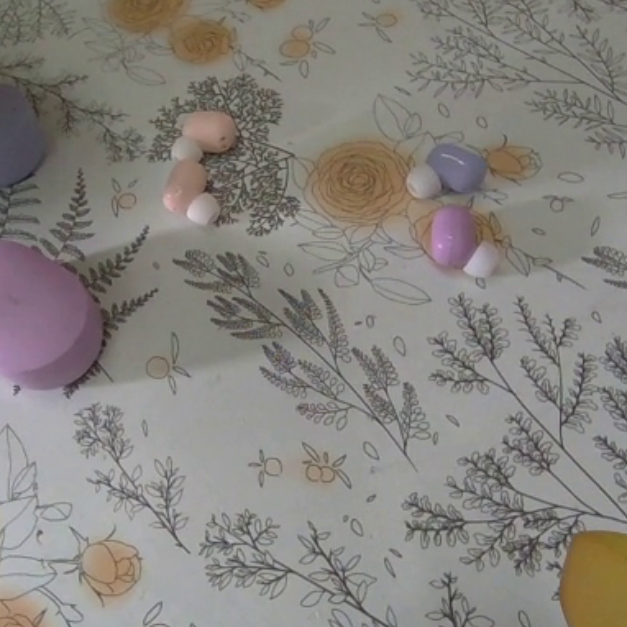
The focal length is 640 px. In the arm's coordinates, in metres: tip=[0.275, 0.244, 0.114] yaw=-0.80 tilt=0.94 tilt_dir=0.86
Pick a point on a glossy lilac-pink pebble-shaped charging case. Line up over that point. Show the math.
Glossy lilac-pink pebble-shaped charging case: at (13, 307)
Where the gripper would land: (283, 616)
Error right in the image ≈ -0.081 m
Error up in the image ≈ 0.091 m
Image right, in the arm's axes = (cos(yaw), sin(yaw)) = (cos(-0.80), sin(-0.80)) = (0.697, -0.717)
Image up, in the arm's axes = (-sin(yaw), cos(yaw)) = (0.717, 0.697)
Move = error right × image right + error up × image up = -0.081 × (0.697, -0.717) + 0.091 × (0.717, 0.697) = (0.009, 0.122) m
Target = tip + move = (0.275, 0.244) + (0.009, 0.122) = (0.284, 0.366) m
Length of the move = √(0.009² + 0.122²) = 0.122 m
Lined up before moving (within 0.02 m)? 0.122 ≥ 0.02, so no
